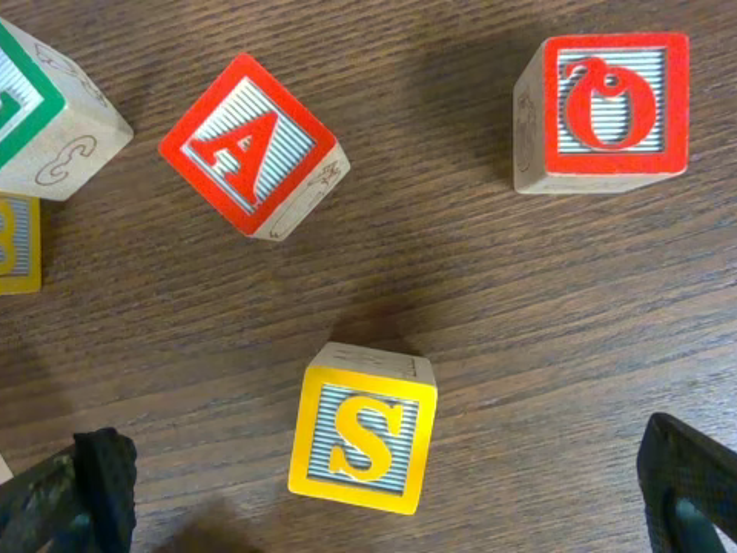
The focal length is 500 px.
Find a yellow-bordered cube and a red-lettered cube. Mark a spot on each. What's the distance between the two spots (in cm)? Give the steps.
Yellow-bordered cube: at (367, 386), depth ≈ 11.1 cm
Red-lettered cube: at (249, 146), depth ≈ 11.4 cm
Offset across the image ≈ 6.0 cm
Depth offset = 11.4 - 11.1 = 0.3 cm
Distance = √(offset across the image² + depth offset²) = √(6.0² + 0.3²) = 6.0 cm
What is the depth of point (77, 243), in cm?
14.9
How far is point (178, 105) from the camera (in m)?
0.146
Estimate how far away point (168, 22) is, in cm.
14.5
